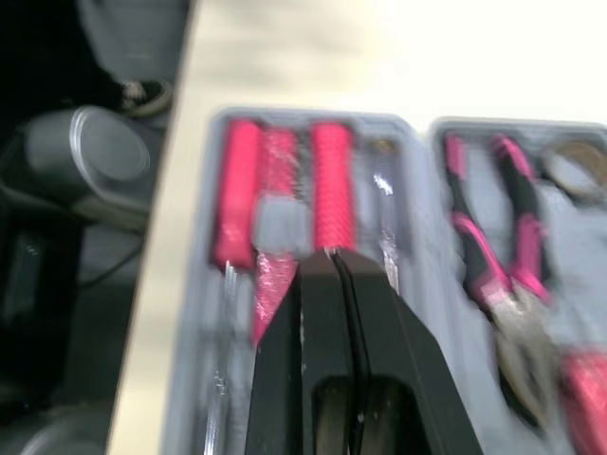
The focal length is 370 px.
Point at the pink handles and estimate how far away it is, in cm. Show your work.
Location: (332, 204)
Endpoints: (314, 186), (351, 184)
Size in pixels = sqrt((351 - 314)^2 + (186 - 184)^2) = 37 px
True size ≈ 2.2 cm
Depth = focal length * true size / size in pixels = 370 * 2.2 / 37 = 22.0 cm
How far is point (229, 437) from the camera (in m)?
0.166
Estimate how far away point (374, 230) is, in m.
0.208
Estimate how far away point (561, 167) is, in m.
0.225
